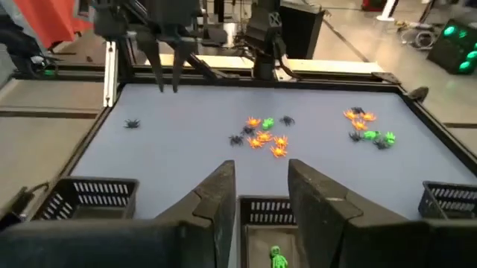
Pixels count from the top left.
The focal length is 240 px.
| the black spider at (x=287, y=120) distance (gripper tips) | 431 millimeters |
| the orange plastic spider at (x=279, y=151) lateral offset from jaws | right 66 millimeters |
| TCP to the orange plastic spider at (x=279, y=151) along tool axis | 317 millimeters |
